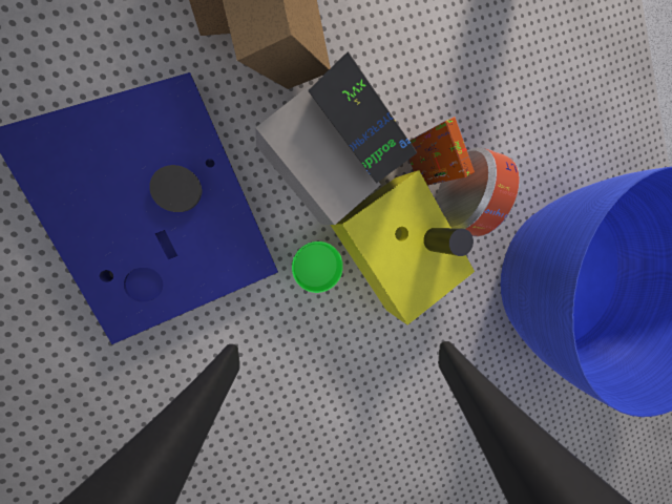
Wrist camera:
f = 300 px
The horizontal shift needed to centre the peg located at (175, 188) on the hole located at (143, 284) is 3.5 in.
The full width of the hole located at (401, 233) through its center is 0.6 in.
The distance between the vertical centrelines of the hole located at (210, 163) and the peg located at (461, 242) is 8.5 in.
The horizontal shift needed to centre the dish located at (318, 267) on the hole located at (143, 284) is 6.1 in.
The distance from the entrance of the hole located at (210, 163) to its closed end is 0.4 in.
